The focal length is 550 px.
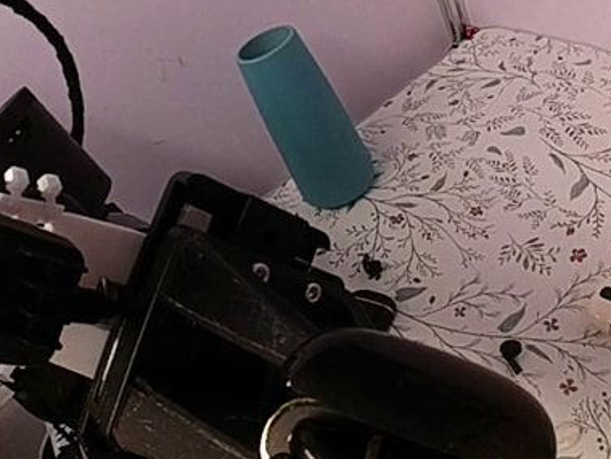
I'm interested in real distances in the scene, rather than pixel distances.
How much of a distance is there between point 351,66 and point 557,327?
0.525 m

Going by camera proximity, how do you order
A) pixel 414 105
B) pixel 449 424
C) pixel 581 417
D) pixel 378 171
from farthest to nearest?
1. pixel 414 105
2. pixel 378 171
3. pixel 581 417
4. pixel 449 424

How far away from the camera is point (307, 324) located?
13.1 centimetres

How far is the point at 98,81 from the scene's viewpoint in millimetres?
629

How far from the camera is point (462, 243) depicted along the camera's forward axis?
54.2 centimetres

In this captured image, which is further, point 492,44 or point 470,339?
point 492,44

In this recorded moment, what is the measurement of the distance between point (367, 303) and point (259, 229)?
355 mm

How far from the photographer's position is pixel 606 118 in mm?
570

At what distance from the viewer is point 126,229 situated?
16.9 cm

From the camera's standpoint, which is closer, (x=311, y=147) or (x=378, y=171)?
(x=311, y=147)

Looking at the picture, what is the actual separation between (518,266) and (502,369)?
0.362 ft

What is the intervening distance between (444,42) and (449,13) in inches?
2.06

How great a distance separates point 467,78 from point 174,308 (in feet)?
2.301

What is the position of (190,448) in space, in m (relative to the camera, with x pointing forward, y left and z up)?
(0.132, 0.030, -0.057)

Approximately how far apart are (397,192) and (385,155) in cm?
7.9

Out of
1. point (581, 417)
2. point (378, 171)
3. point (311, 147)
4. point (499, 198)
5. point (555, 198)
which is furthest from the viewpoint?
point (378, 171)

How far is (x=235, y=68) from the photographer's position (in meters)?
0.717

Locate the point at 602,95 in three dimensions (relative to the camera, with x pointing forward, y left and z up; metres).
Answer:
(0.599, -0.369, 0.162)

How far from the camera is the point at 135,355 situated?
146mm

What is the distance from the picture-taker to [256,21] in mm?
703

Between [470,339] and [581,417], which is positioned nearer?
[581,417]

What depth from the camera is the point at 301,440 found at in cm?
9.9

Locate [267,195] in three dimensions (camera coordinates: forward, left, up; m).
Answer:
(0.750, 0.052, 0.046)
